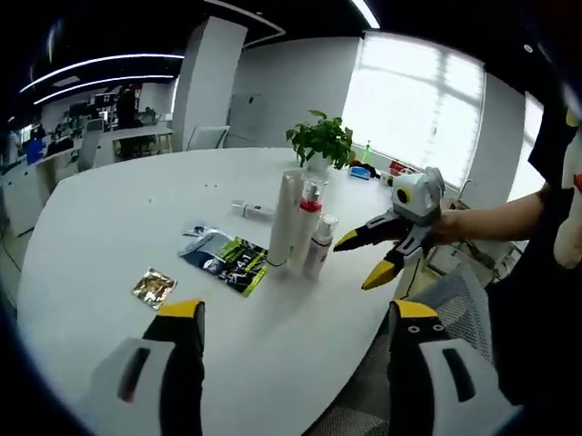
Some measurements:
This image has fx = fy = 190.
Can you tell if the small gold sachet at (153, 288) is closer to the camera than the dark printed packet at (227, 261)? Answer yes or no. yes
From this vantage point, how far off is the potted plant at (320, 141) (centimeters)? ~89.1 cm
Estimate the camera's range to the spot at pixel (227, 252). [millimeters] ~343 mm
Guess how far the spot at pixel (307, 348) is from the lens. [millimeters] ~216 mm
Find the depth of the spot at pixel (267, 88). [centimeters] ~275.6 cm
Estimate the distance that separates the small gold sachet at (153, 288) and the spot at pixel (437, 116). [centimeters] ~265.7 cm
